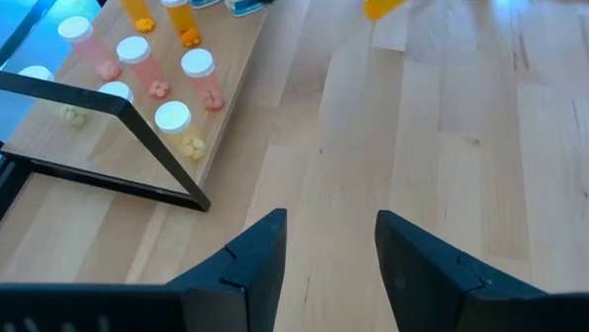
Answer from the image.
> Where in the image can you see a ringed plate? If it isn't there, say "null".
null
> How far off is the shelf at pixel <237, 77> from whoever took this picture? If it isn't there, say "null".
approximately 0.354 m
